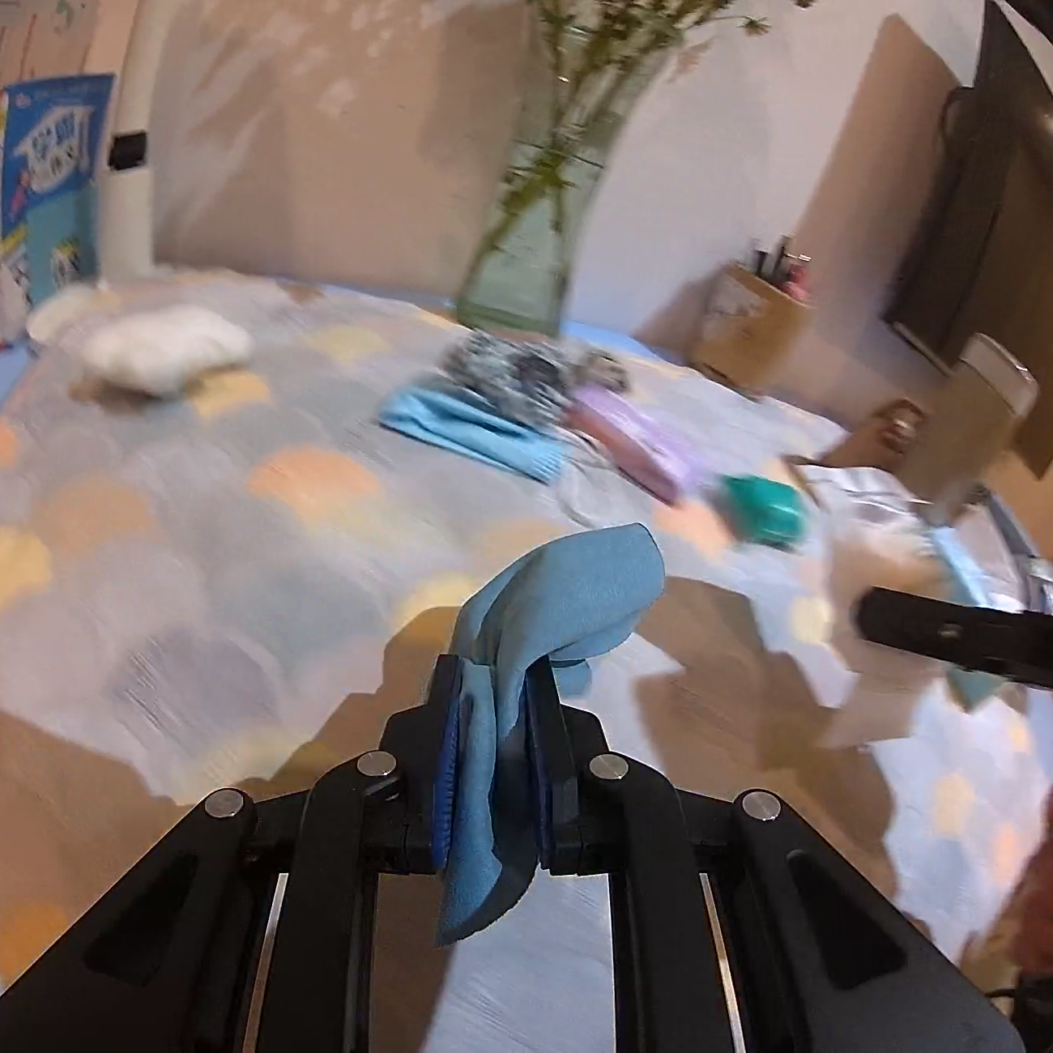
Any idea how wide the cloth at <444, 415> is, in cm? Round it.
3 cm.
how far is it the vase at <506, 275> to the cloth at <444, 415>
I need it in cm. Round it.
18 cm.
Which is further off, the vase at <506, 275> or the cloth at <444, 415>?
The vase.
